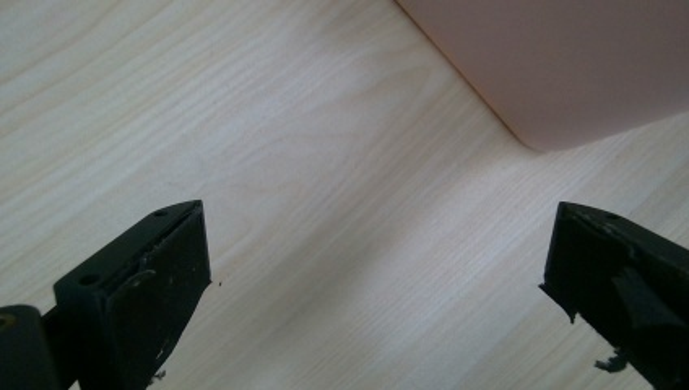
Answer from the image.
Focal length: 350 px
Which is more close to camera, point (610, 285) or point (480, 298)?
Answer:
point (610, 285)
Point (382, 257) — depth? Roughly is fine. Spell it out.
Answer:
one hundred seventy-eight millimetres
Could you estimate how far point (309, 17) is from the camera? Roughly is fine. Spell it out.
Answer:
one hundred ninety-two millimetres
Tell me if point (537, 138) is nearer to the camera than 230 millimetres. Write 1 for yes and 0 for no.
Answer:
1
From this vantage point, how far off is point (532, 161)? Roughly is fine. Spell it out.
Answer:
one hundred ninety millimetres
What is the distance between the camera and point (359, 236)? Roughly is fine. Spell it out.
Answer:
one hundred seventy-nine millimetres
